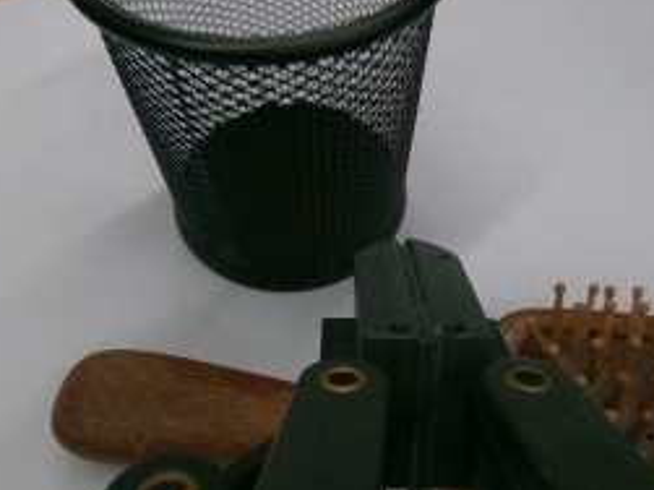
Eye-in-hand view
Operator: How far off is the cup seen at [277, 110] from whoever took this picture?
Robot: Approx. 126 mm
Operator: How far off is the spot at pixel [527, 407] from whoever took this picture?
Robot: Approx. 64 mm
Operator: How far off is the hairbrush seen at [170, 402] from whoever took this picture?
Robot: Approx. 150 mm
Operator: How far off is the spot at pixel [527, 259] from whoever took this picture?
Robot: Approx. 195 mm
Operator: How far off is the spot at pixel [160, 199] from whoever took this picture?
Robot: Approx. 211 mm
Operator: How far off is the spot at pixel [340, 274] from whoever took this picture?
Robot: Approx. 190 mm
